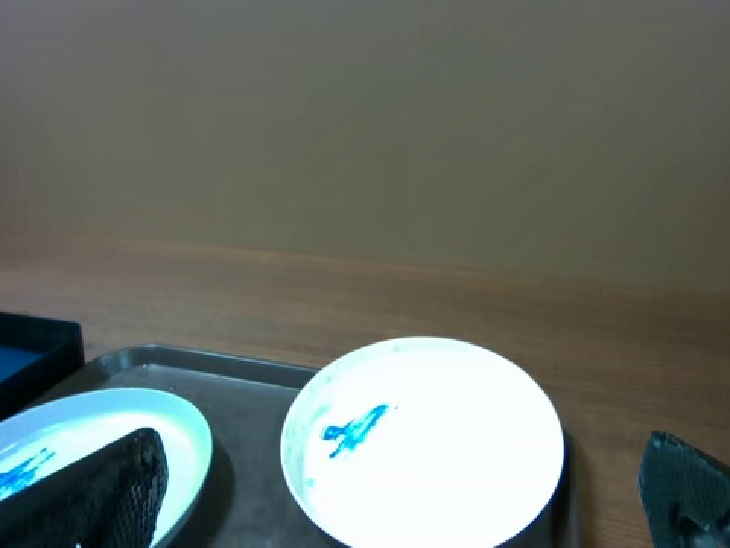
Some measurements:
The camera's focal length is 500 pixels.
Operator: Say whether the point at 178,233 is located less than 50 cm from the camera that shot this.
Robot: no
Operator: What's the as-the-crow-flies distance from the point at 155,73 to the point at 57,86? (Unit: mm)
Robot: 175 mm
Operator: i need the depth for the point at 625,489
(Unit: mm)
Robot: 304 mm
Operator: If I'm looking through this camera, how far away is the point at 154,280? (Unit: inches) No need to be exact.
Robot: 26 in
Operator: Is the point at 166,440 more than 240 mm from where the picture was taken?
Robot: yes
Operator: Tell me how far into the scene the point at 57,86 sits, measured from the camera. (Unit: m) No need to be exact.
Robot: 0.73 m
